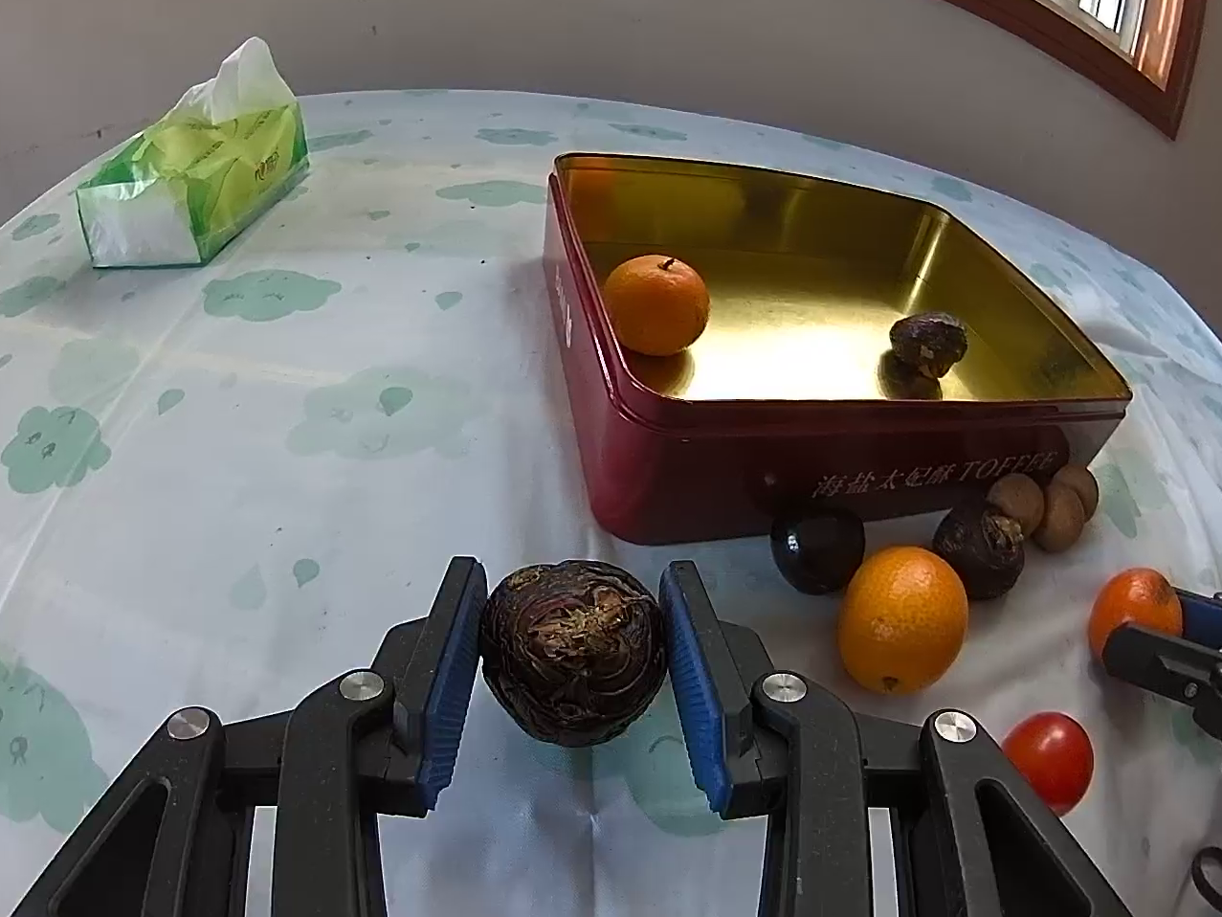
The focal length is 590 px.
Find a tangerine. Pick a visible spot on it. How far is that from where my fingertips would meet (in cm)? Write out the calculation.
Where the fingertips would meet: at (569, 574), depth ≈ 13.1 cm
Tangerine: at (655, 298), depth ≈ 20.8 cm
Ahead = object depth - fingertip depth = 20.8 - 13.1 = 7.7 cm
Right of the fingertips ≈ 3.1 cm
Down from the fingertips ≈ -7.9 cm
Distance = √(ahead² + right² + down²) = √(7.7² + 3.1² + (-7.9)²) = 11.5 cm
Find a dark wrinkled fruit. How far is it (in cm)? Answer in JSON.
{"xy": [569, 639], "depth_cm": 10.0}
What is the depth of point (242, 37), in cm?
56.8
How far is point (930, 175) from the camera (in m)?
0.519
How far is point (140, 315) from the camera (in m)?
0.223
